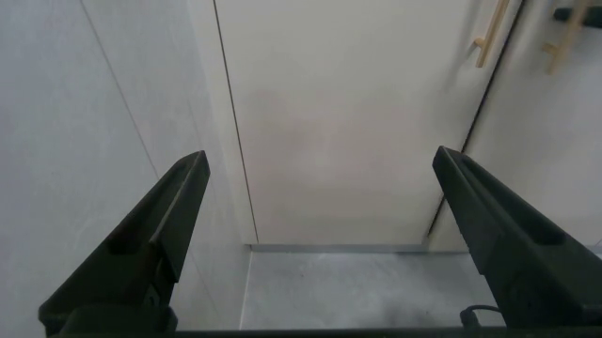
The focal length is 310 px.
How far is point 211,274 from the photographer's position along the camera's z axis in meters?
0.48

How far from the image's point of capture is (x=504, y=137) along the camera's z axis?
20.48 inches

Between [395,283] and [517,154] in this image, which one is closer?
[517,154]

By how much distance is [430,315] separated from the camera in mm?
714

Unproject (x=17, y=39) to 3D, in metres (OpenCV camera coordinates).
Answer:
(-0.148, -0.069, 0.159)

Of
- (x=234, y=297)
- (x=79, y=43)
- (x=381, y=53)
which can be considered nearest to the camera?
(x=79, y=43)

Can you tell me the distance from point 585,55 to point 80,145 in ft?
2.02

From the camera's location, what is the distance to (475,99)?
47.6 cm

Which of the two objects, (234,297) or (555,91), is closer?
(555,91)

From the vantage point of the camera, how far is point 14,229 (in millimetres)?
168

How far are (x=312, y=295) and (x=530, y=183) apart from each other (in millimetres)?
528

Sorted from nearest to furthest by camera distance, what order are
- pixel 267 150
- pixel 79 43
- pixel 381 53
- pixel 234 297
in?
pixel 79 43 → pixel 381 53 → pixel 267 150 → pixel 234 297

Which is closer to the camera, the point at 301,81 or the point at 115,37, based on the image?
the point at 115,37

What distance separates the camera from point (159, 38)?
0.30 meters

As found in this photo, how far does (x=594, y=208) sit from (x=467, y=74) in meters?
0.47

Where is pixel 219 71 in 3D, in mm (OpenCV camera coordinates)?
(-110, -139, 422)

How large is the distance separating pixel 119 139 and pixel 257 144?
27.5cm

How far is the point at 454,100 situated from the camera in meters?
0.48

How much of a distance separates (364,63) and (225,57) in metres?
0.19

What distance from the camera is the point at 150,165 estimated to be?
0.946 feet

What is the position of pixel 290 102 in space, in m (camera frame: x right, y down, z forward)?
(-0.014, -0.105, 0.461)

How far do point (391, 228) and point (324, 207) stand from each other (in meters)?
0.17

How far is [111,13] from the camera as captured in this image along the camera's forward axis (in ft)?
0.75
